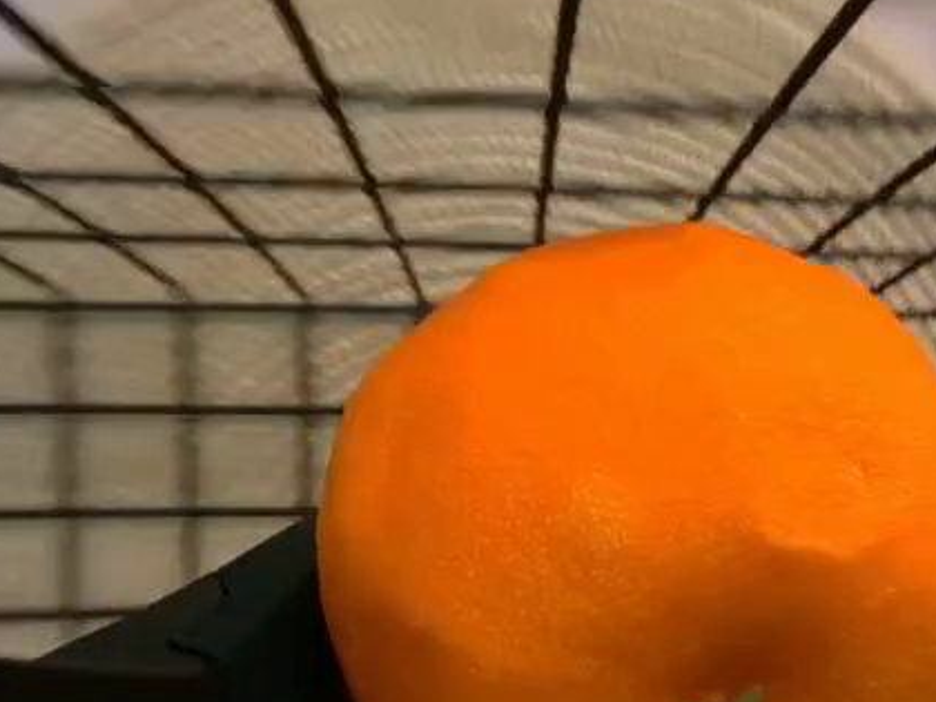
[request] For this image, determine the depth of the orange fruit at (x=658, y=524). A rough figure will do.
[reply] ~61 mm
